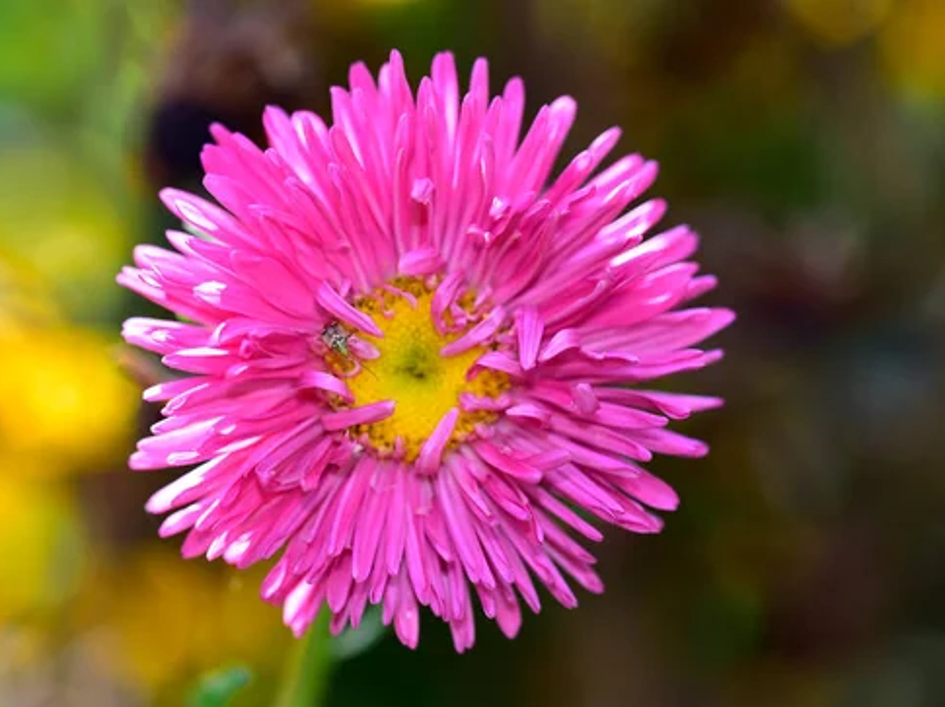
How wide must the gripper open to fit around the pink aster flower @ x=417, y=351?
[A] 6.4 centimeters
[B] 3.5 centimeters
A
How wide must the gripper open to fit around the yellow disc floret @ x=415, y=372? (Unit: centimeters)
2.0 centimeters
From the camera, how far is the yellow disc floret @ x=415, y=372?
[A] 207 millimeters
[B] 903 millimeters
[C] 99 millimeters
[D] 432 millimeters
A
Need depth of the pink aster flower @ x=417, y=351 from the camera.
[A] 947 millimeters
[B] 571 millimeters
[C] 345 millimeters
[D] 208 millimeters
D
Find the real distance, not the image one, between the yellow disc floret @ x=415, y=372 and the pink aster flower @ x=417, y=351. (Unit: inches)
0.1 inches
